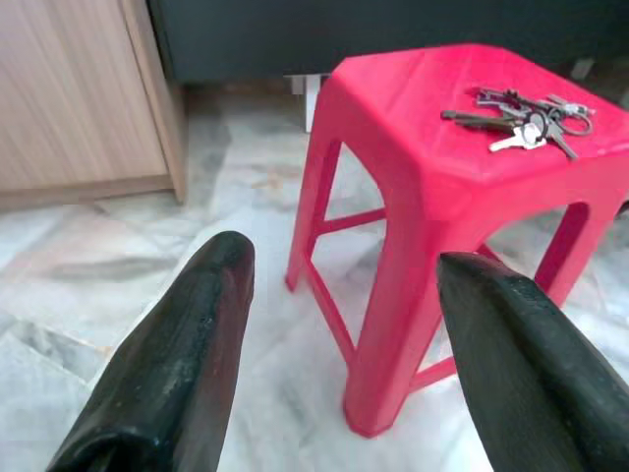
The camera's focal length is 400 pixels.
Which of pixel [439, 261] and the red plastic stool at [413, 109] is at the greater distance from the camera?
the red plastic stool at [413, 109]
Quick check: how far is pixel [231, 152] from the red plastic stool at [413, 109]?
79.2cm
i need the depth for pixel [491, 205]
33.6cm
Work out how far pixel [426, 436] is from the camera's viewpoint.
60.8cm
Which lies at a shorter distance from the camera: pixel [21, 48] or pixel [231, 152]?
pixel [21, 48]
